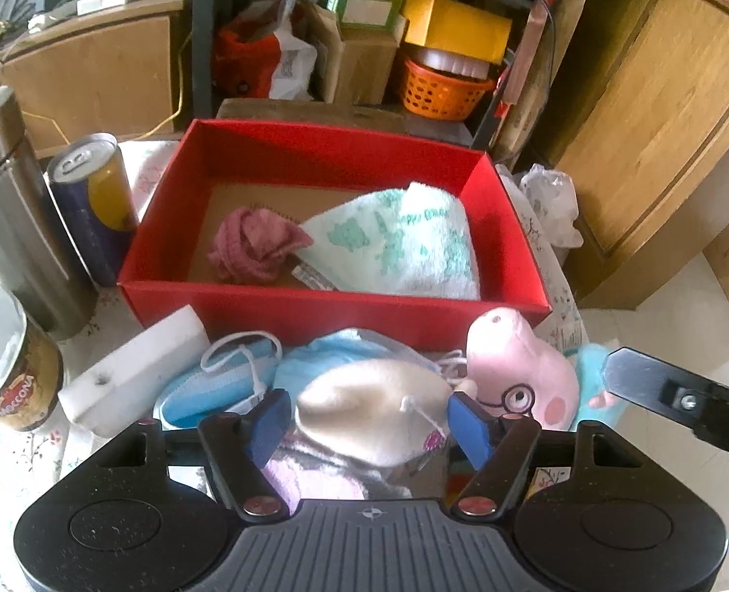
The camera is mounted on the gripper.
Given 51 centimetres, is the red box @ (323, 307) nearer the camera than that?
Yes

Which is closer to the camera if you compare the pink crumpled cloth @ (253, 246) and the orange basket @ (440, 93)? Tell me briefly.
The pink crumpled cloth, it seems.

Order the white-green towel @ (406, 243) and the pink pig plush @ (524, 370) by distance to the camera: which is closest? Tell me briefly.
The pink pig plush is nearer.

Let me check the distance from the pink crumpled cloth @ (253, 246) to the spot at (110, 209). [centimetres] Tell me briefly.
My estimate is 10.6 centimetres.

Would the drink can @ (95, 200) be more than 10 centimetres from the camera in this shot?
Yes

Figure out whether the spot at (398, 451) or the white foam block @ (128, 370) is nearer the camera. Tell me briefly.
It looks like the spot at (398, 451) is nearer.

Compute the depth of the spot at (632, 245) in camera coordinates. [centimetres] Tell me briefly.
57.5 centimetres, roughly.

